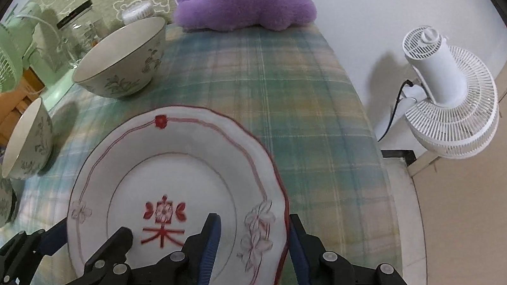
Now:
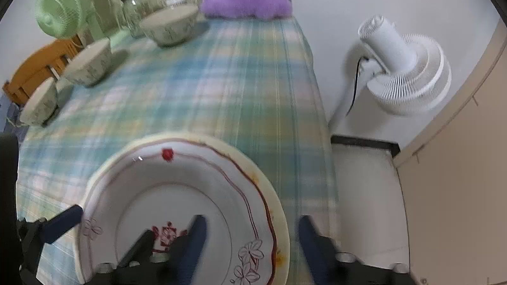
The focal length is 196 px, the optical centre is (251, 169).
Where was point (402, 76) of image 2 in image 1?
[451, 109]
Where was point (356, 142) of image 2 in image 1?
hidden
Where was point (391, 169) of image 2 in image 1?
[407, 178]
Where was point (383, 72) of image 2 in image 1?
[428, 100]
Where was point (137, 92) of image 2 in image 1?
hidden
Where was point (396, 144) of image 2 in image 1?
[411, 152]
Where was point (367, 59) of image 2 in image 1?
[411, 84]
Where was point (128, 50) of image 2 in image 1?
[77, 103]
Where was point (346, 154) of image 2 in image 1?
hidden
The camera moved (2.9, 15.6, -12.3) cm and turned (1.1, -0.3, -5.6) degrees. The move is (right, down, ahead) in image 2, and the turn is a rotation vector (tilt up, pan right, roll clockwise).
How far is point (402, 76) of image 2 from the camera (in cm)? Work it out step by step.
In image 1: (451, 109)
Lens distortion: too large to triangulate
Depth ~ 34.1 cm
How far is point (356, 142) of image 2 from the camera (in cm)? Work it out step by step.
In image 1: hidden, so can't triangulate
Depth ~ 102.3 cm
